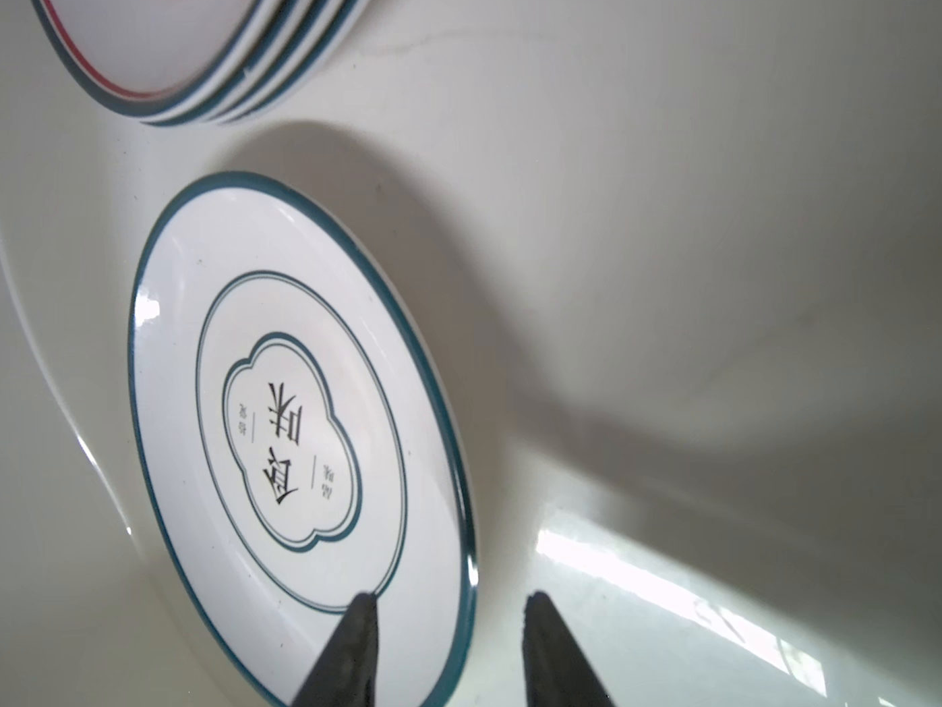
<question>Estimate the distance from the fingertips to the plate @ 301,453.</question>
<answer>3.1 inches</answer>
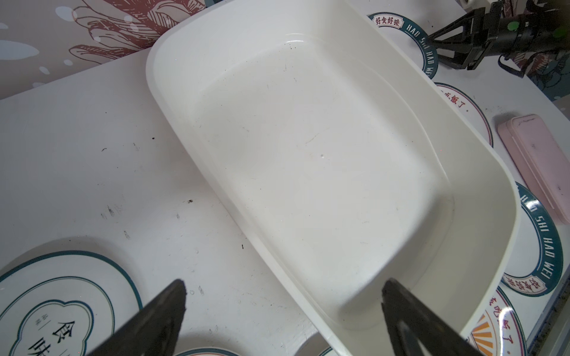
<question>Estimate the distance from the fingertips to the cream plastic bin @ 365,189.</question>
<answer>10.6 inches</answer>
